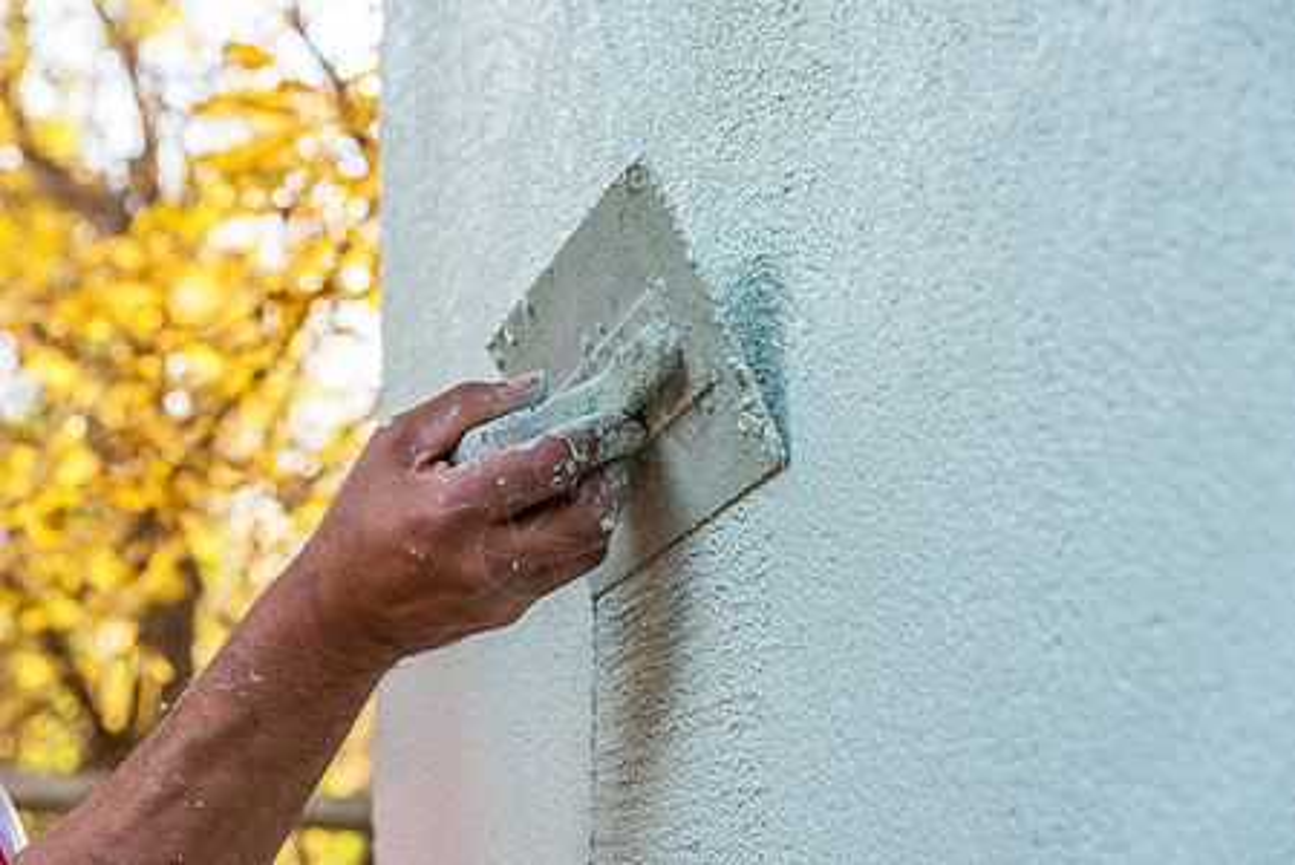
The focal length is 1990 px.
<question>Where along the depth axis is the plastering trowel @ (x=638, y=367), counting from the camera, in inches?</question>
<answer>38.2 in.</answer>
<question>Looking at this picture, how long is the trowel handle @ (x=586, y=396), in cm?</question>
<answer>12.5 cm.</answer>
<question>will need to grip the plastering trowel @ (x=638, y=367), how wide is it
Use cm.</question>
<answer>15.0 cm.</answer>
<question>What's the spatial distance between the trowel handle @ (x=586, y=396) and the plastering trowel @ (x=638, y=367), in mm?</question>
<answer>42 mm.</answer>
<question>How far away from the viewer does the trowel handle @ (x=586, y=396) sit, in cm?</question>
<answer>100.1 cm.</answer>
